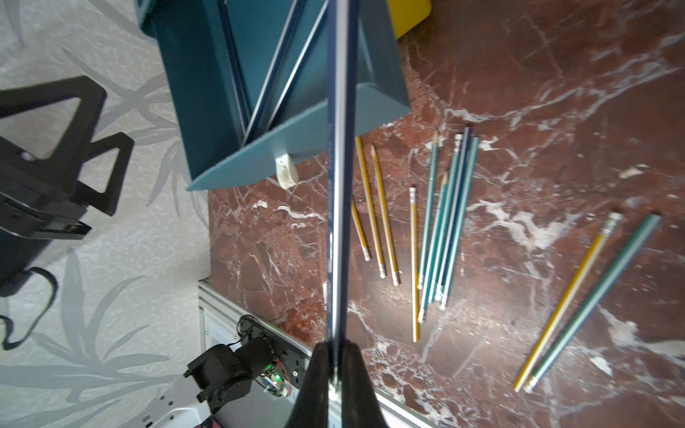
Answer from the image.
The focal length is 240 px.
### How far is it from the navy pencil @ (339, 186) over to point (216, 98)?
About 0.235m apart.

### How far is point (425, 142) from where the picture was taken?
Depth: 0.289m.

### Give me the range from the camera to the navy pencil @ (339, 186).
Around 0.069m.

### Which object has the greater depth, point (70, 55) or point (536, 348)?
Point (70, 55) is the farther one.

